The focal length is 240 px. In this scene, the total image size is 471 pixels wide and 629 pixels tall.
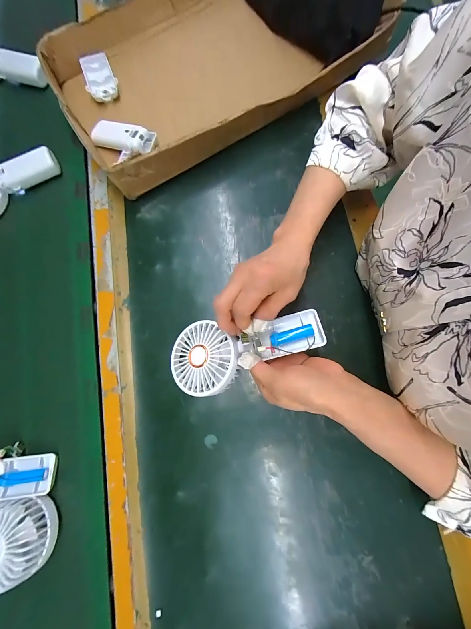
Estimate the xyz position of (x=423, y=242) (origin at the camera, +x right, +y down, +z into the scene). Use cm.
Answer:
(17.3, -6.6, 21.6)

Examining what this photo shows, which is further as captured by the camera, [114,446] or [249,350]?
[114,446]

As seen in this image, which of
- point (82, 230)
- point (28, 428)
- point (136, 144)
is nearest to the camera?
point (28, 428)

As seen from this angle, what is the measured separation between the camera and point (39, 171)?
400mm

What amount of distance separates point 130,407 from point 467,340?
0.366 metres

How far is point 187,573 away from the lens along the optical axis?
291mm

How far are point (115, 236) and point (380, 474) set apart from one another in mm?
488

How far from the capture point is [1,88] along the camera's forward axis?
472mm

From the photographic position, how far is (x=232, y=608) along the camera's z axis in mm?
283

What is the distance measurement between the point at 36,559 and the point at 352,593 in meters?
0.365

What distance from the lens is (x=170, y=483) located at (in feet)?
1.016

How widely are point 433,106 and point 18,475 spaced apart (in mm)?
602

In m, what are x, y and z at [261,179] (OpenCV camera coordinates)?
(0.042, -0.213, 0.380)

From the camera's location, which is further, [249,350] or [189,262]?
[189,262]

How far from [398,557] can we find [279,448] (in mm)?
183

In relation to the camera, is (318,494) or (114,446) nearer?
(318,494)

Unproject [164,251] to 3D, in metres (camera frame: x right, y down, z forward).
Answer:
(-0.105, -0.094, 0.368)

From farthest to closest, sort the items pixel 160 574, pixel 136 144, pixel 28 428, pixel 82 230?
pixel 82 230 → pixel 136 144 → pixel 28 428 → pixel 160 574

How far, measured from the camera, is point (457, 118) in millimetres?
176

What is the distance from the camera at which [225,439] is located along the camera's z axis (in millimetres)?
316

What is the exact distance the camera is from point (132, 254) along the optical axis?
0.370 m

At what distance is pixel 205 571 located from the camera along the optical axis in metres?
0.289

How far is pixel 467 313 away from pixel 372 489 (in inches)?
9.29
